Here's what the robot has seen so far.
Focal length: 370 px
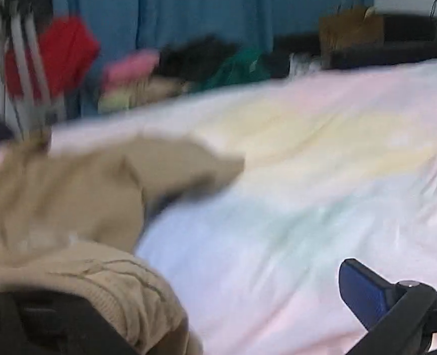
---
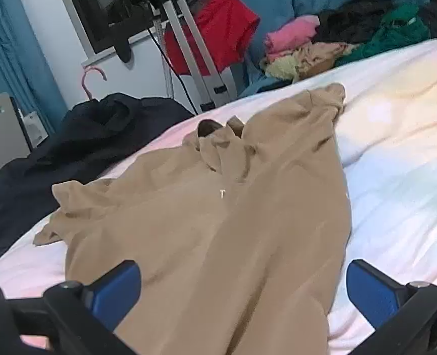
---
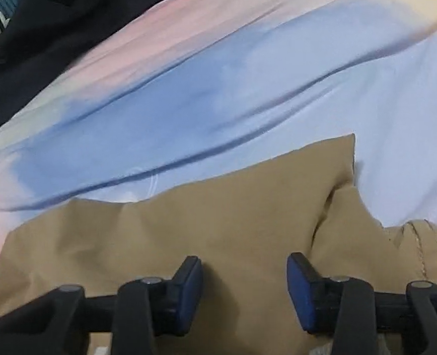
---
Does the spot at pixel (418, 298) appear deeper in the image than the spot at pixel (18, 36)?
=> no
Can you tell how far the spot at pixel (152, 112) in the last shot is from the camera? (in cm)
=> 31.1 cm
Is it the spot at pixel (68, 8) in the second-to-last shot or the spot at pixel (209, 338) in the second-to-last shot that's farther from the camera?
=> the spot at pixel (68, 8) in the second-to-last shot
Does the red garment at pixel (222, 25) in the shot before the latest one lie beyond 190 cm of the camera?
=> no
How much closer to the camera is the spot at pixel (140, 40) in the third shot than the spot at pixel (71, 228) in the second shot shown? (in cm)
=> 8.3 cm
